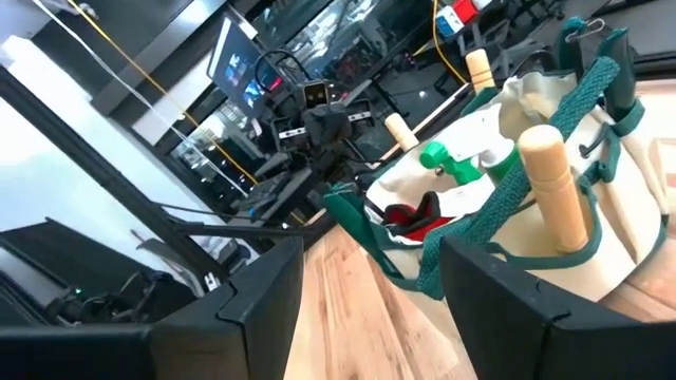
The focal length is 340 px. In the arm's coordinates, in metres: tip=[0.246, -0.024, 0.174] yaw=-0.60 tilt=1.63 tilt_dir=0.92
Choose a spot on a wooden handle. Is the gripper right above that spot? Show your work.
Wooden handle: at (541, 140)
Going straight down, the gripper lands: below the picture
Gap right in the picture ≈ 0.070 m
Gap up in the picture ≈ 0.033 m
Picture right, in the arm's axes = (cos(yaw), sin(yaw)) = (cos(-0.60), sin(-0.60)) = (0.825, -0.565)
Picture up, in the arm's axes = (-sin(yaw), cos(yaw)) = (0.565, 0.825)
Move = gap right * picture right + gap up * picture up = 0.070 * (0.825, -0.565) + 0.033 * (0.565, 0.825) = (0.076, -0.012) m
Goal = tip + move = (0.246, -0.024) + (0.076, -0.012) = (0.322, -0.036) m
Length of the move = sqrt(0.076^2 + (-0.012)^2) = 0.077 m
Lined up (within 0.02 m)? 0.077 >= 0.02, so no
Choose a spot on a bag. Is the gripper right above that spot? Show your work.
Bag: at (611, 148)
Going straight down, the gripper lands: below the picture
Gap right in the picture ≈ 0.115 m
Gap up in the picture ≈ 0.087 m
Picture right, in the arm's axes = (cos(yaw), sin(yaw)) = (cos(-0.60), sin(-0.60)) = (0.825, -0.565)
Picture up, in the arm's axes = (-sin(yaw), cos(yaw)) = (0.565, 0.825)
Move = gap right * picture right + gap up * picture up = 0.115 * (0.825, -0.565) + 0.087 * (0.565, 0.825) = (0.144, 0.007) m
Goal = tip + move = (0.246, -0.024) + (0.144, 0.007) = (0.390, -0.017) m
Length of the move = sqrt(0.144^2 + 0.007^2) = 0.144 m
Lined up (within 0.02 m)? 0.144 >= 0.02, so no
